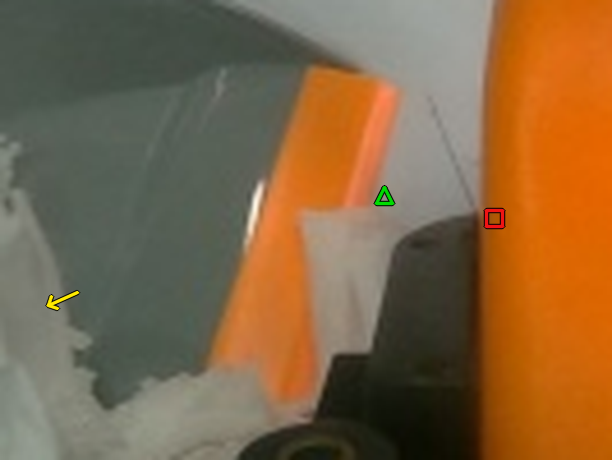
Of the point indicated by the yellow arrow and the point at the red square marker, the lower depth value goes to the point at the red square marker.
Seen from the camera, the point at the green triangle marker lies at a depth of 17.5 centimetres.
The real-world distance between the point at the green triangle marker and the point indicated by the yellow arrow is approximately 6.2 centimetres.
